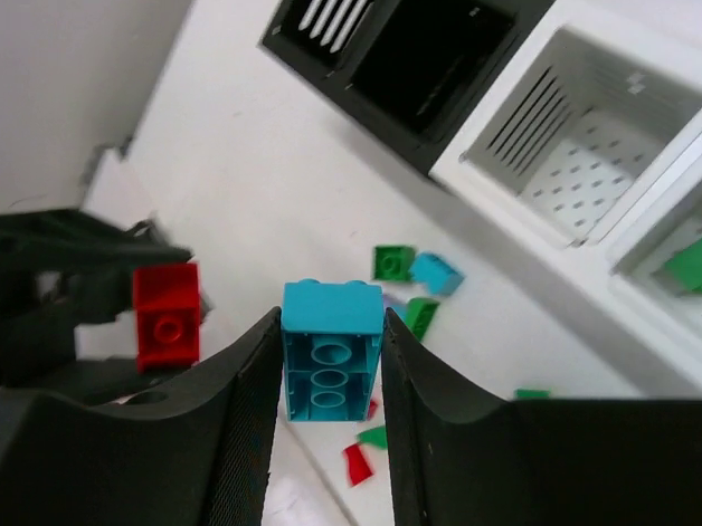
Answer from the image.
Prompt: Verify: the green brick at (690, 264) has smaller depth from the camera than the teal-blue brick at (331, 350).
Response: No.

